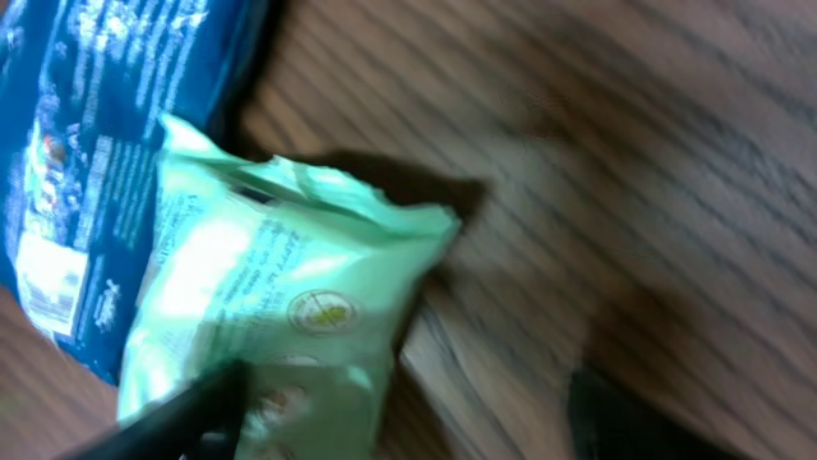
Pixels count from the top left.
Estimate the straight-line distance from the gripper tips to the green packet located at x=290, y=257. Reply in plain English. I estimate 1.5 in.
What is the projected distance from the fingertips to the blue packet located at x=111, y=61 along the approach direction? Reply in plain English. I'd say 1.7 in.
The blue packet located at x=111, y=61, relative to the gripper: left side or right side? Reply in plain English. Left.
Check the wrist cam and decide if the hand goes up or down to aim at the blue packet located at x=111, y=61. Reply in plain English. Up, toward the blue packet located at x=111, y=61.
